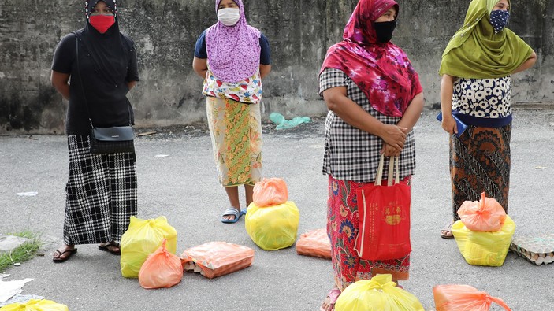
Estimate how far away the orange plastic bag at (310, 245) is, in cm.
473.8
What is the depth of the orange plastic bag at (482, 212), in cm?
440.2
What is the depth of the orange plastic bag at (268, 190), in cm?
500.8
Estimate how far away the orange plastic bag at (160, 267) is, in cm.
419.5
